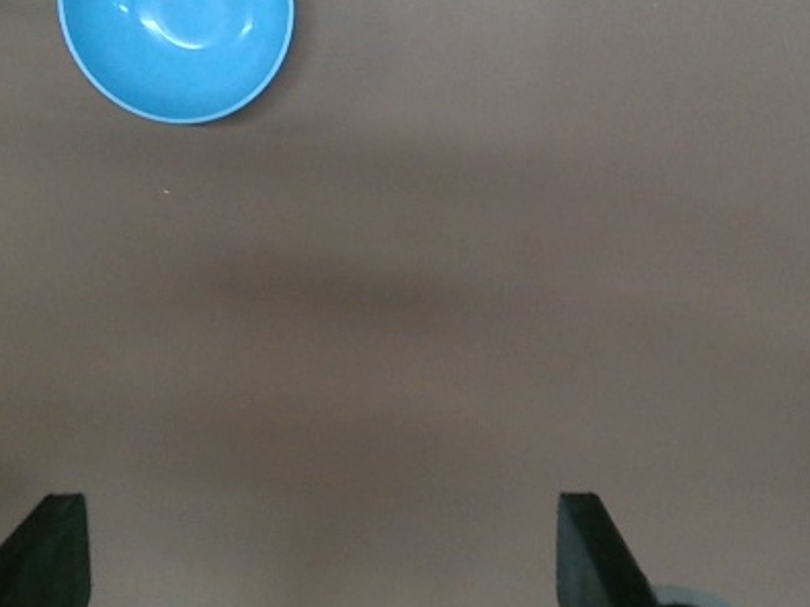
The approach depth from the fingertips to the blue bowl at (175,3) is about 34.2 centimeters.
To point right at the blue bowl, I need to shift 11.4 centimeters left and 16.1 centimeters up.
